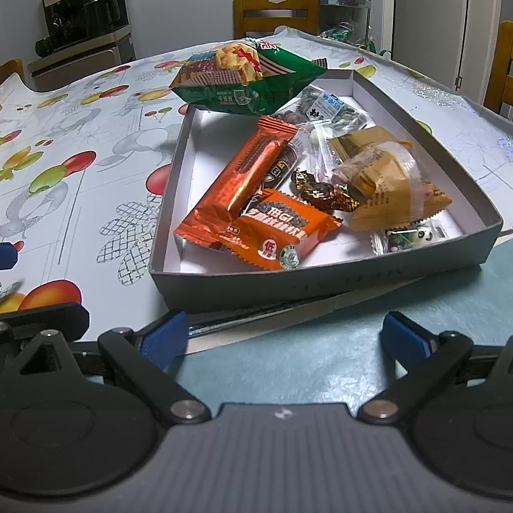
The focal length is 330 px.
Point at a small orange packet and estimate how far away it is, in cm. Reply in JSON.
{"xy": [283, 232], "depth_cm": 17.6}
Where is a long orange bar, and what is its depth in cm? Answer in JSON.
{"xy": [243, 181], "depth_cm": 20.9}
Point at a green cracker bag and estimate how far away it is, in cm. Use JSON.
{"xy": [250, 78], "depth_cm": 23.9}
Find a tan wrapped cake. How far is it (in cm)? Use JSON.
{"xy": [386, 179], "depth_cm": 17.2}
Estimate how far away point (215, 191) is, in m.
0.21
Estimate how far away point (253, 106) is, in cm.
25.5
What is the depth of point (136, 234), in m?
0.22
